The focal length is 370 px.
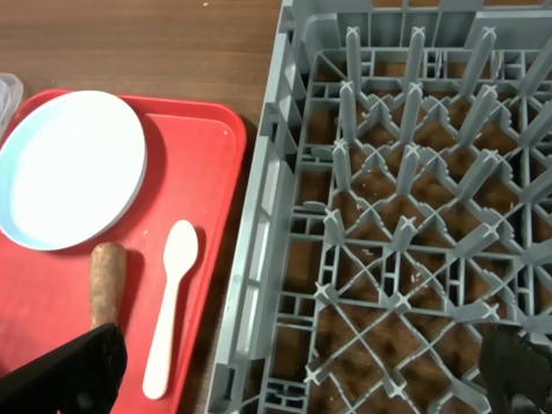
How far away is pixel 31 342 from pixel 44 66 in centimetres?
34.7

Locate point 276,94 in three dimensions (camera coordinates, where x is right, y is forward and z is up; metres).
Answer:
(0.001, 0.294, 0.088)

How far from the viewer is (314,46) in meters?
0.38

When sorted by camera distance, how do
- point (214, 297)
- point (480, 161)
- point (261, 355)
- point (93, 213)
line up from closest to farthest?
1. point (480, 161)
2. point (261, 355)
3. point (214, 297)
4. point (93, 213)

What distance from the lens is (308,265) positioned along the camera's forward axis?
0.34m

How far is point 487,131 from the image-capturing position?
33.5 cm

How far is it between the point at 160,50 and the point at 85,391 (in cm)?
46.5

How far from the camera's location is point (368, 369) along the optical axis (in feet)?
0.98

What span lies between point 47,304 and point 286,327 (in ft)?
0.81

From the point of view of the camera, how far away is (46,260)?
407mm

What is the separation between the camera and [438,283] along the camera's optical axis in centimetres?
29.2

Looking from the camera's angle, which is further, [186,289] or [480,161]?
[186,289]

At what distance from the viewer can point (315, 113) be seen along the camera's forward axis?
0.38 meters

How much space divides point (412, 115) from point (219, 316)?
24.7cm

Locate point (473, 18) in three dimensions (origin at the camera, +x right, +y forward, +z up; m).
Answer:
(0.182, 0.329, 0.174)

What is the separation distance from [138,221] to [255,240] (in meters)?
0.17

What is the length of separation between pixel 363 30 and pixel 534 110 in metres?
0.18

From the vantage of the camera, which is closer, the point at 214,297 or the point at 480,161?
the point at 480,161

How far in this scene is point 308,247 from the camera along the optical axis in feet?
1.12

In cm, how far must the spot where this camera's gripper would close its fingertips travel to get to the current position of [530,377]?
5.1

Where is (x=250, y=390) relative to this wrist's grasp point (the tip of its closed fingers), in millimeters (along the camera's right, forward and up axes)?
(-27, 200, -110)

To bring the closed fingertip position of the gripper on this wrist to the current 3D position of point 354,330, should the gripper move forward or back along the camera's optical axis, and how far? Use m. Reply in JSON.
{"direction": "forward", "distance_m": 0.197}

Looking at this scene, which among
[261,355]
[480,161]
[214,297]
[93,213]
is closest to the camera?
[480,161]

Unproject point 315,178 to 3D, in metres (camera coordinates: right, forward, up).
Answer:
(0.039, 0.360, 0.027)

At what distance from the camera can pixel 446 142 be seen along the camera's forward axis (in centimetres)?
34.0

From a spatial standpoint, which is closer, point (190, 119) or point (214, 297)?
point (214, 297)

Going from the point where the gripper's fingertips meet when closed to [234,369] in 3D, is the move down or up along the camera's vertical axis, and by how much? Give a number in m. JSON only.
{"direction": "down", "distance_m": 0.075}
